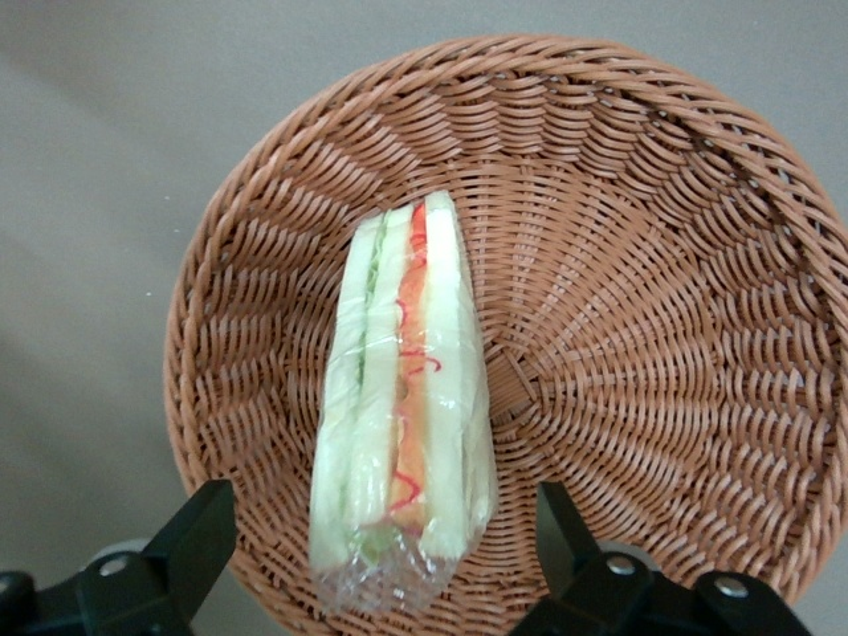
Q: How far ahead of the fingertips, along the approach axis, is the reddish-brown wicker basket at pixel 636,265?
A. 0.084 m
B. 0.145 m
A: A
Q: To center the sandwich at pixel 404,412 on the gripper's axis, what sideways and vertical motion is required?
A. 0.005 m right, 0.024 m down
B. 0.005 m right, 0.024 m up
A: B
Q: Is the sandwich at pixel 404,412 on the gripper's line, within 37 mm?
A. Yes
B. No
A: A
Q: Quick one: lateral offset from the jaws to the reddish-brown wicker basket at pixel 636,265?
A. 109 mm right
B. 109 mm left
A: A
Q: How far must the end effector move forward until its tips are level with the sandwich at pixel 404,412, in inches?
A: 0.2 in
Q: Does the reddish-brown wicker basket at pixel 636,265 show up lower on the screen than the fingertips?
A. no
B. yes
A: A
